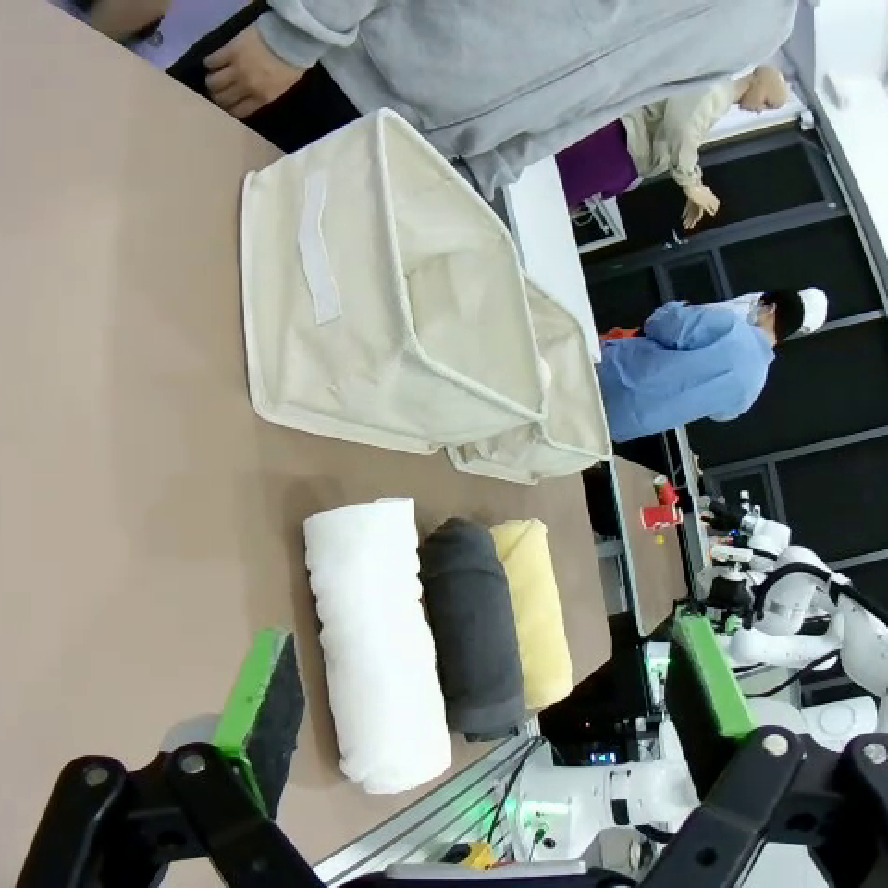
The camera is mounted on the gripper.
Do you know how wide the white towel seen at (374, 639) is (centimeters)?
8.2cm

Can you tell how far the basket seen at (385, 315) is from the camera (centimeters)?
42.7cm

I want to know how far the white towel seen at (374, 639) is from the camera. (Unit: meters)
0.443m

